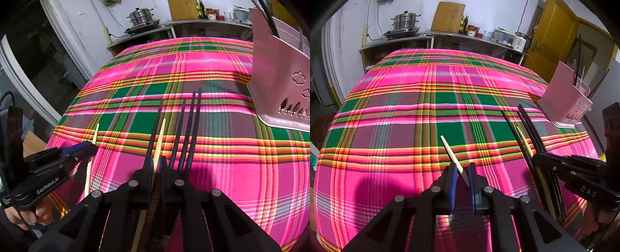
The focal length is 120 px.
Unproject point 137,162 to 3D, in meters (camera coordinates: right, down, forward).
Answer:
(-0.021, 0.038, 0.138)

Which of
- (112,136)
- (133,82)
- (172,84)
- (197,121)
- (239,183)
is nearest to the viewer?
(239,183)

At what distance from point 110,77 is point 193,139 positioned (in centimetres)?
29.8

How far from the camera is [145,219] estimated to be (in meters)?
0.10

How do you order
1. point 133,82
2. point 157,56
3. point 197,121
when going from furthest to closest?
point 157,56 → point 133,82 → point 197,121

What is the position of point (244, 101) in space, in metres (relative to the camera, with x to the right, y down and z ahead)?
(0.131, -0.041, 0.133)

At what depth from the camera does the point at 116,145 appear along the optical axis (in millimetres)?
162

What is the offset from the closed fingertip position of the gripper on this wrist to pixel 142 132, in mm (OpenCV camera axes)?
(-17, -34, 31)

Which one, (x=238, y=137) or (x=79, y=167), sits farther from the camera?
(x=79, y=167)

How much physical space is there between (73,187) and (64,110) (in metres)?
2.73

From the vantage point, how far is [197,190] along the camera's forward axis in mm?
73

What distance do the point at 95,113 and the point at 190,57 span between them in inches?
10.12

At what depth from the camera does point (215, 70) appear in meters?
0.19

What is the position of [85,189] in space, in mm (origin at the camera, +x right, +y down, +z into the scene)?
(-100, 85, 136)

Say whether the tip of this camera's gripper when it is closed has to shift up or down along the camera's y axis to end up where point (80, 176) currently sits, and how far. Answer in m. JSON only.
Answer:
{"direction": "down", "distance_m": 0.036}

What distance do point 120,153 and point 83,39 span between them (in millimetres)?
1272

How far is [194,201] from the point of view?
61 mm

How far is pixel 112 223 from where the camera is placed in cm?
4.4

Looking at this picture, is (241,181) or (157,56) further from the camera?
(157,56)

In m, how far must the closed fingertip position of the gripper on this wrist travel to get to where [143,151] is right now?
0.02

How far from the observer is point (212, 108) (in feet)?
0.48

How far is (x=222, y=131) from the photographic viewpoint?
12.3 centimetres

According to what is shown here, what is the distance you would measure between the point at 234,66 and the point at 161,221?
289mm

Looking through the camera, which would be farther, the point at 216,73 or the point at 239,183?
the point at 216,73

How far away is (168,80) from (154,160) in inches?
6.02

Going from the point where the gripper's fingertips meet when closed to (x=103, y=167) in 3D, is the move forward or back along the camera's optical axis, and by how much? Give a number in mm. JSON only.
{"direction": "forward", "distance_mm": 19}

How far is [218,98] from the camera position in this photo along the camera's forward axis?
0.498 ft
